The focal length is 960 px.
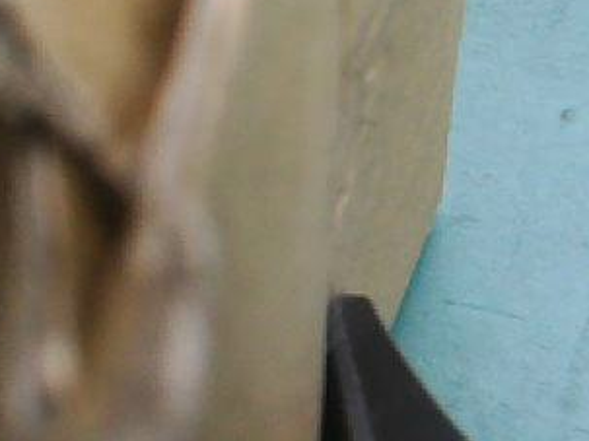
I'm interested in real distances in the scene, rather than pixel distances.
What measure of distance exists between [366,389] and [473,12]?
0.584 ft

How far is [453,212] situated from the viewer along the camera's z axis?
0.781 ft

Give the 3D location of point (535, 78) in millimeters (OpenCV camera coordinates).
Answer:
(62, -37, 247)

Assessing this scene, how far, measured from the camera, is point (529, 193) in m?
0.24

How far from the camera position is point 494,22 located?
0.25m

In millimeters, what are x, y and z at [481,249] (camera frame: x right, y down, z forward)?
(45, 7, 235)

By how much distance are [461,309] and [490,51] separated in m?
0.07

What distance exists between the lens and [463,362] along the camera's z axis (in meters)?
0.23

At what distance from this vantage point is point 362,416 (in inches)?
3.65

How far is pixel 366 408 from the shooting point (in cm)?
9.4

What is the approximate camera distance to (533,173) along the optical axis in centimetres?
24.0

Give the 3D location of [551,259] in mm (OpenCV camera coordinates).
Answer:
(61, 9, 233)

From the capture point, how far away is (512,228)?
0.773ft

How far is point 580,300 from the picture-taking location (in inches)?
9.03
